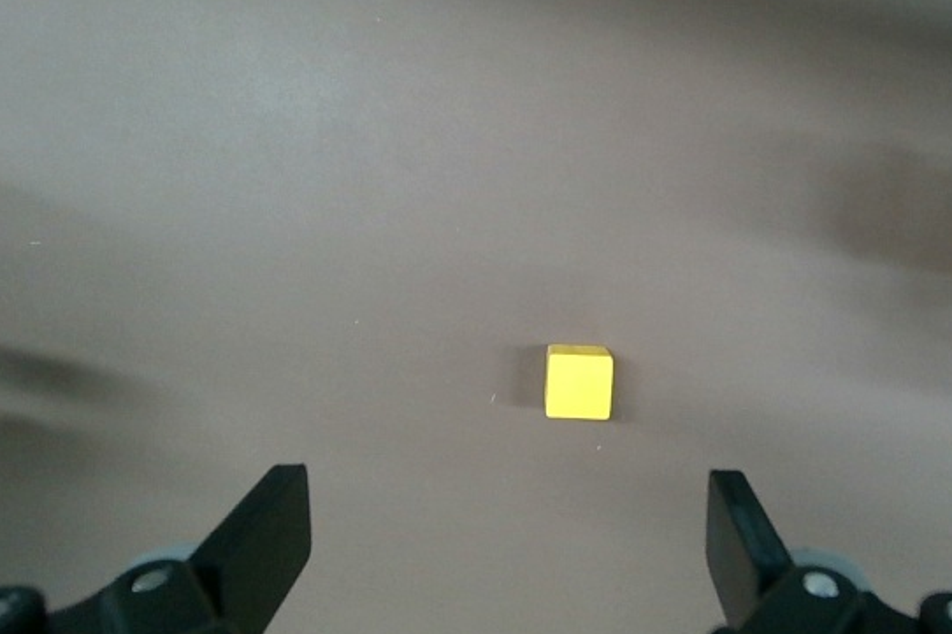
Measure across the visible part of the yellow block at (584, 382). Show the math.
Physical size ≈ 5.5 cm
Edge pixels: (543, 382), (615, 382)
Size in pixels = 615 - 543 = 72 px
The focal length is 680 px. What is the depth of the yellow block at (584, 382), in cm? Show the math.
Distance from the camera = focal length · physical size / size in pixels = 680 · 5.5 / 72 = 51.9 cm
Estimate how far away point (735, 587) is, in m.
0.125
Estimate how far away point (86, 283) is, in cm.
56.8
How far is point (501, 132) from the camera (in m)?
0.572
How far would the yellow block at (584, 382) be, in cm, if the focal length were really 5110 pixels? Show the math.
Distance from the camera = focal length · physical size / size in pixels = 5110 · 5.5 / 72 = 390.3 cm
